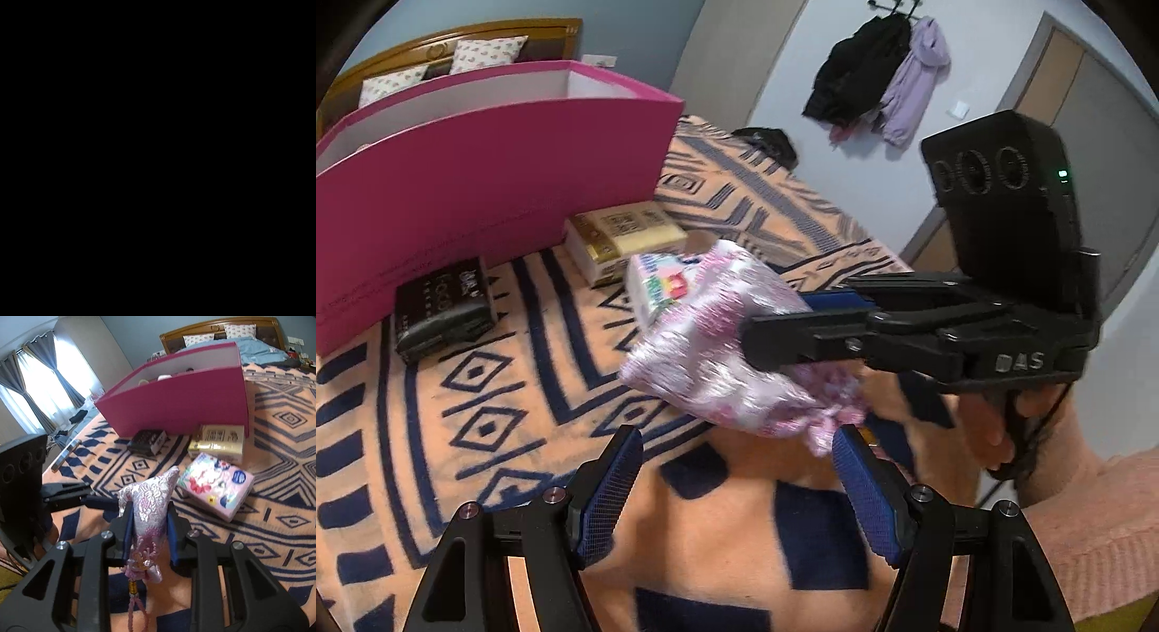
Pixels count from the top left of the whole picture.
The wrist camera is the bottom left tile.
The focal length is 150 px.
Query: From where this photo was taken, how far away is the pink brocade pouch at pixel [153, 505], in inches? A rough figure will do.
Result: ~4 in
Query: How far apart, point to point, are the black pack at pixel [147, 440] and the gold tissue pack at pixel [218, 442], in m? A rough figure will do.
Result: ~0.12 m
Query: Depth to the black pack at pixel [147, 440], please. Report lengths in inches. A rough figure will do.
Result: ~10 in
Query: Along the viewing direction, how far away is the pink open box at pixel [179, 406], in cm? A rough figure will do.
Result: ~20 cm
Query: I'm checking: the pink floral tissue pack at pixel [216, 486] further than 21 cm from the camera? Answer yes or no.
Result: No
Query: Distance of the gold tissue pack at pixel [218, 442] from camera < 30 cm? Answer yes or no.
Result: Yes
